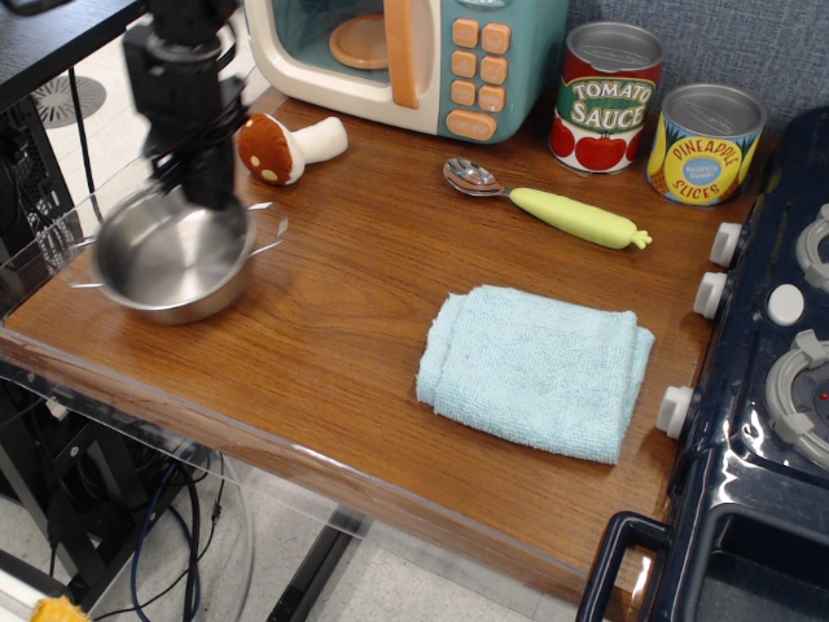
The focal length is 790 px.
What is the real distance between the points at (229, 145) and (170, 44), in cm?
7.5
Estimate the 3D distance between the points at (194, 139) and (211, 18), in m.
0.07
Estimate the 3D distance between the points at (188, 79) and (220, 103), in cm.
3.3
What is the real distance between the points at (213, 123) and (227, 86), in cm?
4.0
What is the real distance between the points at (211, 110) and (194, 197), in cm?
6.5
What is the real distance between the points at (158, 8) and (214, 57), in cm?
3.7
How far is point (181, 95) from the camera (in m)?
0.45
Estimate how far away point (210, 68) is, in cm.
44.8
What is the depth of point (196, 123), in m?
0.46
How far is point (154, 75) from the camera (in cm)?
44.7
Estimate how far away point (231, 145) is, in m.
0.49
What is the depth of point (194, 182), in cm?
49.6
